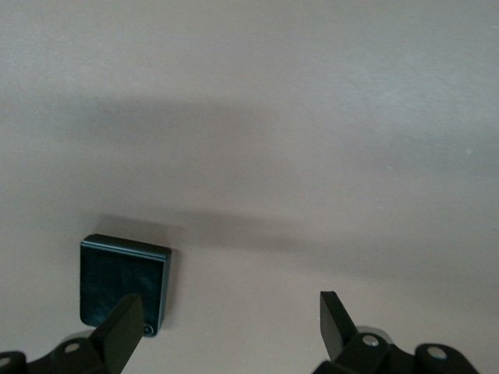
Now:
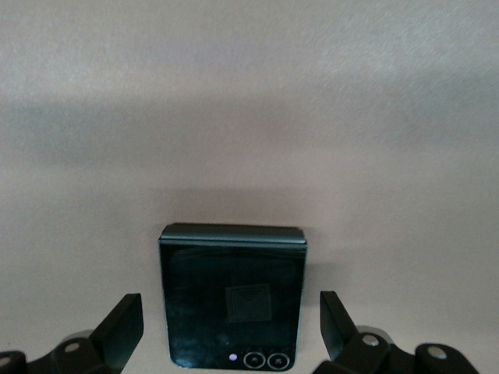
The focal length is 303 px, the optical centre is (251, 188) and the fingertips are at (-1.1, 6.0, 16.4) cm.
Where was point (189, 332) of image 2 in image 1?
[94, 303]
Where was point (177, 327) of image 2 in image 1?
[86, 299]
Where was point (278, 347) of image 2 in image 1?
[147, 320]
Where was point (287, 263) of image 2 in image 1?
[153, 268]
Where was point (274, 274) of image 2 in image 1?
[146, 273]
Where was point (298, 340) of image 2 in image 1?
[159, 317]
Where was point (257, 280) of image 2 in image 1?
[137, 276]
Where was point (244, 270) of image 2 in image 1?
[129, 269]
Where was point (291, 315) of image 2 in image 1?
[155, 300]
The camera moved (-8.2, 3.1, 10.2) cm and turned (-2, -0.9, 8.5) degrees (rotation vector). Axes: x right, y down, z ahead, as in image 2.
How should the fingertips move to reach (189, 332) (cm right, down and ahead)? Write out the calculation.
Match in image 1: (94, 303)
Lens distortion: small
Without the rotation = (94, 303) rotated by (2, 0.9, -8.5) degrees = (120, 311)
Shift in x = 120 - 189 = -69 px
Pixels from centre = 120 - 251 = -131 px
Depth = (focal length * move right - pixels from centre * move ahead) / shift = (303 * (-8.2) - (-131) * 10.2) / (-69) = (-2484.6 - (-1336.2)) / (-69) = -1148.4 / (-69) = 16.6 cm
Right of the camera = (x - centre x) * depth / focal length = (189 - 251) * 16.6 / 303 = -3.4 cm
Down from the camera = (y - centre y) * depth / focal length = (332 - 188) * 16.6 / 303 = 7.9 cm
From the fingertips = (right, down, depth) - fingertips = (-3.4, 7.9, 16.6) - (-1.1, 6.0, 16.4) = (-2.3, 1.9, 0.2) cm
Would closing now pinch that exact spot? no
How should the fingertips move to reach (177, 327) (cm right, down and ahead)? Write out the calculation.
Match in image 1: (86, 299)
Lens distortion: small
Without the rotation = (86, 299) rotated by (2, 0.9, -8.5) degrees = (111, 309)
Shift in x = 111 - 177 = -66 px
Pixels from centre = 111 - 251 = -140 px
Depth = (focal length * move right - pixels from centre * move ahead) / shift = (303 * (-8.2) - (-140) * 10.2) / (-66) = (-2484.6 - (-1428)) / (-66) = -1056.6 / (-66) = 16.0 cm
Right of the camera = (x - centre x) * depth / focal length = (177 - 251) * 16.0 / 303 = -3.9 cm
Down from the camera = (y - centre y) * depth / focal length = (327 - 188) * 16.0 / 303 = 7.3 cm
From the fingertips = (right, down, depth) - fingertips = (-3.9, 7.3, 16.0) - (-1.1, 6.0, 16.4) = (-2.8, 1.3, -0.4) cm
Would closing now pinch that exact spot? maybe
